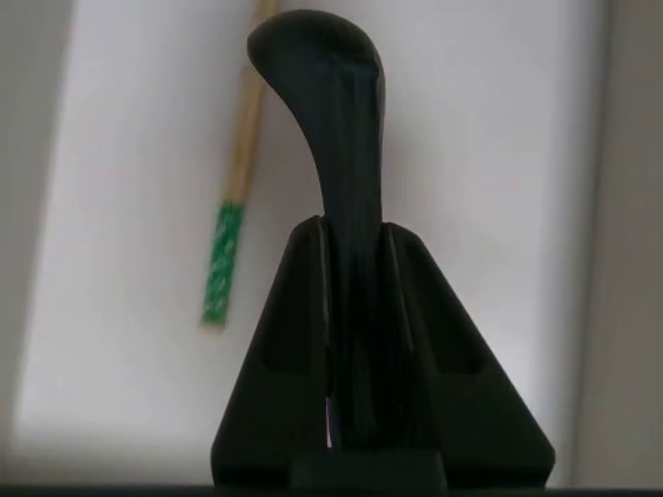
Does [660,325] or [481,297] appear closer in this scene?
[660,325]

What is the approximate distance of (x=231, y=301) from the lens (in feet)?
0.915

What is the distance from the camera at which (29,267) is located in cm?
26.4

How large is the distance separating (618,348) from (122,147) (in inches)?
11.88

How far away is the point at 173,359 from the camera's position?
0.278 m

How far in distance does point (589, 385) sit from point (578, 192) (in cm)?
11.0

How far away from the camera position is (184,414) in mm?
276

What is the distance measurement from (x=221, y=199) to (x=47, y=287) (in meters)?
0.119

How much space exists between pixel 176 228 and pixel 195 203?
2.0cm

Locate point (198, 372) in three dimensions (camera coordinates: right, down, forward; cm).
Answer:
(-8.3, 7.7, 27.8)

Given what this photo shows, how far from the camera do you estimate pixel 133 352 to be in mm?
278

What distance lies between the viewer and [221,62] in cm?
27.8

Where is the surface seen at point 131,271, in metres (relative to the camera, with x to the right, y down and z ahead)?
(-0.125, 0.014, 0.279)

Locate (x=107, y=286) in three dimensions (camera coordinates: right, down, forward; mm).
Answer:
(-140, 24, 277)

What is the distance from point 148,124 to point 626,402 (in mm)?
304

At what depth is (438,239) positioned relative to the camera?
281mm

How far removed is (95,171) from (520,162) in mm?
264

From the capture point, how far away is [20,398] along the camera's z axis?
268 mm

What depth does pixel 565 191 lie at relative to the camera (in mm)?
275
